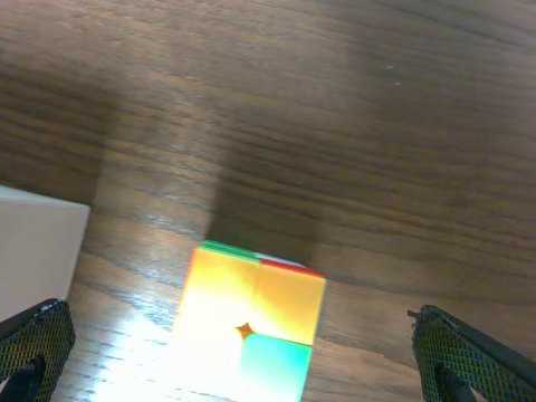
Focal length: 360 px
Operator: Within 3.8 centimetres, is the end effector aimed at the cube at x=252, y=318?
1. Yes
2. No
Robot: 1
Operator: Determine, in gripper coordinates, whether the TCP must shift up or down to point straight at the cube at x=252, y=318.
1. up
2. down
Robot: 2
